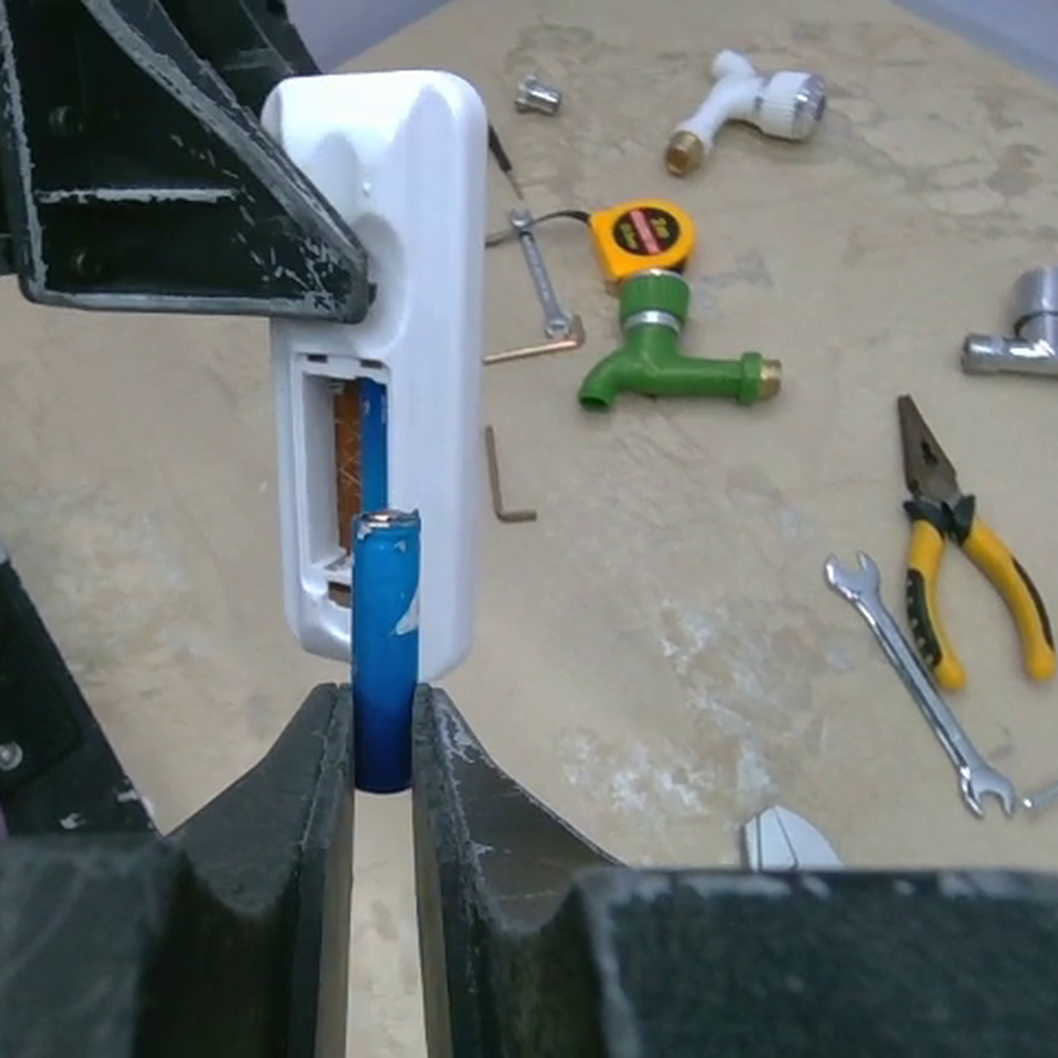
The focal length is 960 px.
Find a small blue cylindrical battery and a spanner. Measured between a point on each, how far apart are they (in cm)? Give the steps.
Small blue cylindrical battery: at (384, 594), depth ~ 13.9 cm
Spanner: at (858, 583), depth ~ 46.6 cm
Offset in the image plane ~ 22.7 cm
Depth offset = 46.6 - 13.9 = 32.7 cm
Total distance = sqrt(offset in the image plane**2 + depth offset**2) = sqrt(22.7**2 + 32.7**2) = 39.8 cm
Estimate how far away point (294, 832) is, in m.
0.085
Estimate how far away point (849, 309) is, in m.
0.546
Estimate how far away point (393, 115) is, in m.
0.180
